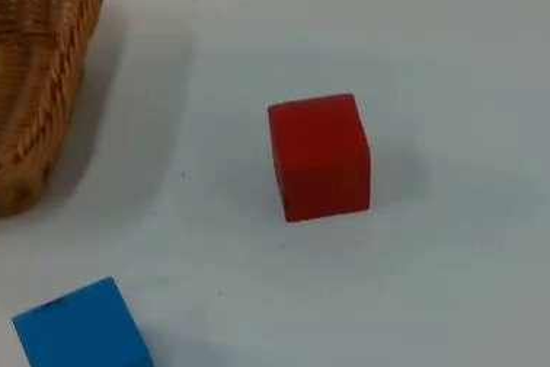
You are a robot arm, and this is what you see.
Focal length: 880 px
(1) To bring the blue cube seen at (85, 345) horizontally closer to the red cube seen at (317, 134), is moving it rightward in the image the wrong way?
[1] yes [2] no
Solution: 2
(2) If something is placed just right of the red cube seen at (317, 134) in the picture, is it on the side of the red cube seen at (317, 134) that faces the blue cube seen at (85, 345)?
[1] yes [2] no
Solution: 2
